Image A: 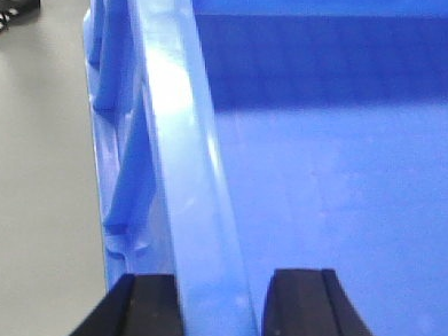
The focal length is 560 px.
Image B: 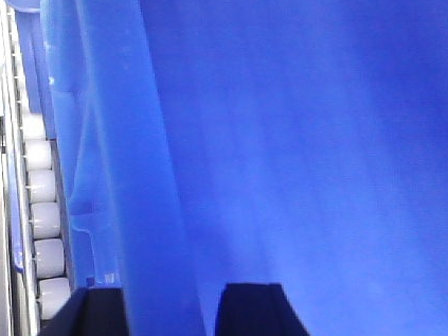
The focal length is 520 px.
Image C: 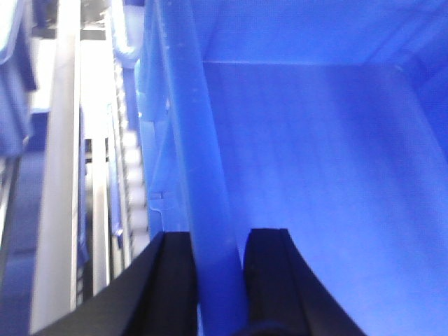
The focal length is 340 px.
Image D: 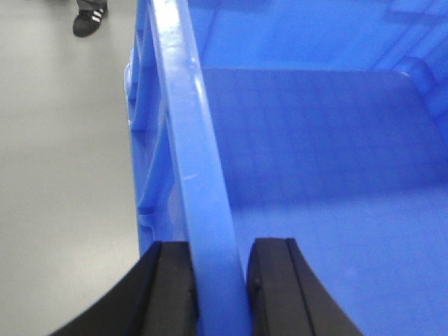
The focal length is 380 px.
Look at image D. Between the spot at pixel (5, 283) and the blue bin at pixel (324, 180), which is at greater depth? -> The spot at pixel (5, 283) is the more distant one.
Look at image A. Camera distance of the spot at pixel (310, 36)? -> Roughly 36.7 centimeters.
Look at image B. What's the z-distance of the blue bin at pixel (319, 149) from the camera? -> The camera is 32.0 centimeters from the blue bin at pixel (319, 149).
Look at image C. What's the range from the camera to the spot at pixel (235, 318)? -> Its depth is about 9.2 centimeters.
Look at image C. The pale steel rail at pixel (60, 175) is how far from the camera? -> Roughly 41.5 centimeters.
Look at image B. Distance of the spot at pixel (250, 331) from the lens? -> Maybe 9.1 centimeters.
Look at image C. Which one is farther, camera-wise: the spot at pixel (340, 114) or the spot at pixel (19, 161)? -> My answer is the spot at pixel (19, 161).
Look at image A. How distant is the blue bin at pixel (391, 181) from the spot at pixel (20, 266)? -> It's about 108.2 centimeters.
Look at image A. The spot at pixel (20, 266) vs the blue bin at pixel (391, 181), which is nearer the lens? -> It looks like the blue bin at pixel (391, 181) is nearer.
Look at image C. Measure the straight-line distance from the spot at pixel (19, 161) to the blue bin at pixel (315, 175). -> approx 37.2 centimeters
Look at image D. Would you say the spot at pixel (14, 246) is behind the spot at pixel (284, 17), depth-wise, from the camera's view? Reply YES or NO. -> YES.
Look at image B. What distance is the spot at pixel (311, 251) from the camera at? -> That's 28.9 centimeters.
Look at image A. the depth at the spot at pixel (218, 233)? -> The camera is 12.2 centimeters from the spot at pixel (218, 233).
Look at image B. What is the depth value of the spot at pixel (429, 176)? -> 34.0 centimeters or so.
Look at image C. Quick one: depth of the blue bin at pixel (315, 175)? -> Depth: 32.1 centimeters.
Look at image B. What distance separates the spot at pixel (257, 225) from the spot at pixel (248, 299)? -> I'd say 18.7 centimeters.
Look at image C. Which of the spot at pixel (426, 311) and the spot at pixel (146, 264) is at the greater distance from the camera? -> The spot at pixel (426, 311) is the farther one.
